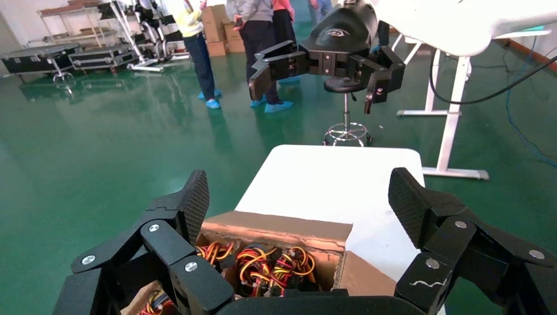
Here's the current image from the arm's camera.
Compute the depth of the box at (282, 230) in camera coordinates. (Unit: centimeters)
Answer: 46.7 cm or so.
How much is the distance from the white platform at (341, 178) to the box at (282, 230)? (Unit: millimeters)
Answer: Close to 594 mm.
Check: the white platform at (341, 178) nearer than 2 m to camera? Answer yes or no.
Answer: Yes
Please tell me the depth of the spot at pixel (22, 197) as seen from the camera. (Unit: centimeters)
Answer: I'd estimate 222.1 cm.
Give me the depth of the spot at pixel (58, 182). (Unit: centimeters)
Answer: About 236.8 cm from the camera.
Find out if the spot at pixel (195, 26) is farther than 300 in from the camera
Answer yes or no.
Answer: No
